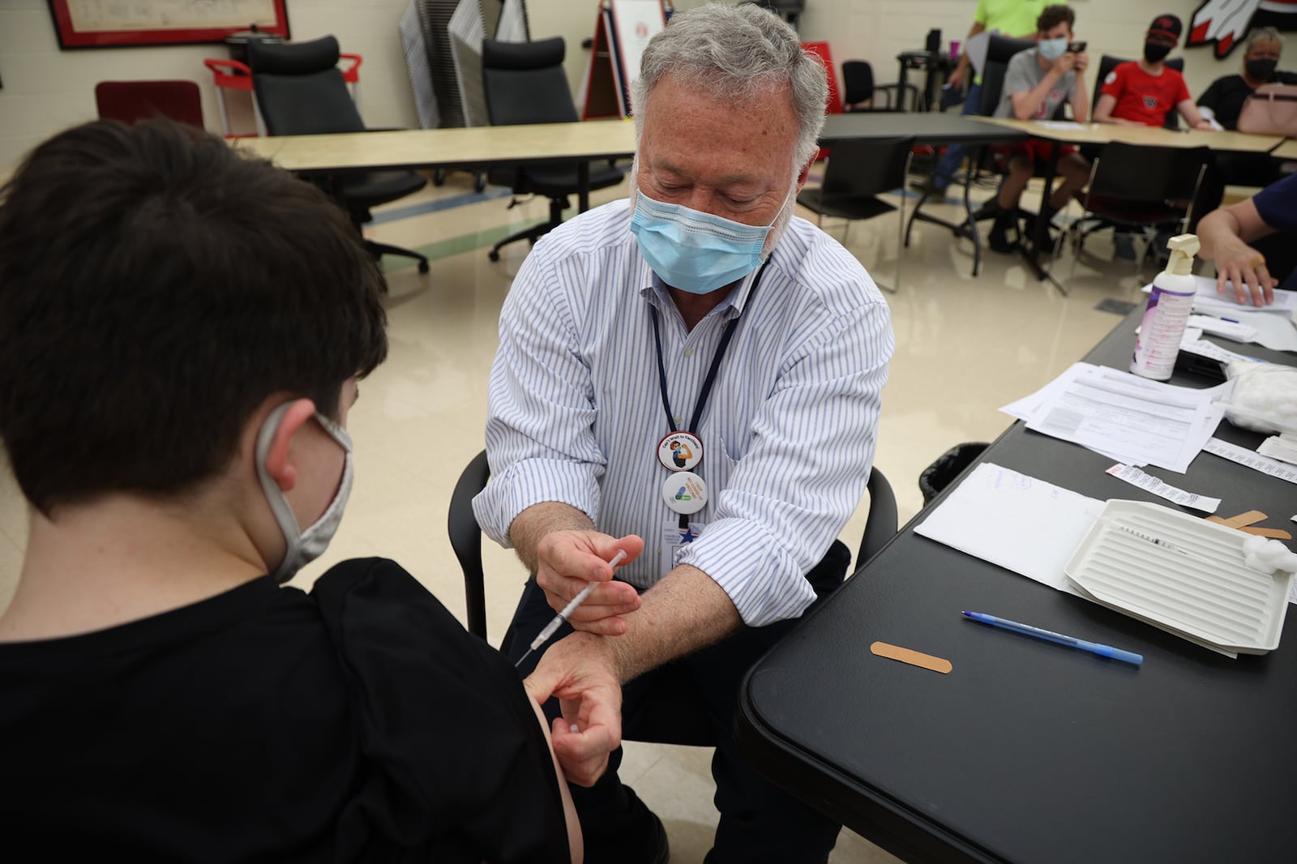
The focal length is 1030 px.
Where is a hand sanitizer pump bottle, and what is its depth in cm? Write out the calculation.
Location: (1166, 311)
Opposite edges: (1148, 376), (1188, 233)
Apparent size = √((1188 - 1148)² + (376 - 233)²) = 148 px
Real size ≈ 18.0 cm
Distance = focal length × real size / apparent size = 1030 × 18.0 / 148 = 125.3 cm
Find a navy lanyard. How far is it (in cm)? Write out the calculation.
Location: (710, 371)
Opposite edges: (667, 432), (767, 258)
Apparent size = √((767 - 667)² + (432 - 258)²) = 201 px
Real size ≈ 22.1 cm
Distance = focal length × real size / apparent size = 1030 × 22.1 / 201 = 113.2 cm
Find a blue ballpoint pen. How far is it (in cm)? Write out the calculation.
Location: (1059, 639)
Opposite edges: (964, 613), (1143, 660)
Apparent size = √((1143 - 964)² + (660 - 613)²) = 185 px
Real size ≈ 15.0 cm
Distance = focal length × real size / apparent size = 1030 × 15.0 / 185 = 83.5 cm
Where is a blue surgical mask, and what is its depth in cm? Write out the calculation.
Location: (694, 245)
Opposite edges: (631, 226), (760, 263)
Apparent size = √((760 - 631)² + (263 - 226)²) = 134 px
Real size ≈ 14.2 cm
Distance = focal length × real size / apparent size = 1030 × 14.2 / 134 = 109.1 cm
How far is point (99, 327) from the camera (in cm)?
57.9
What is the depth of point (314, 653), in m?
0.63
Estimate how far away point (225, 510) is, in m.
0.64
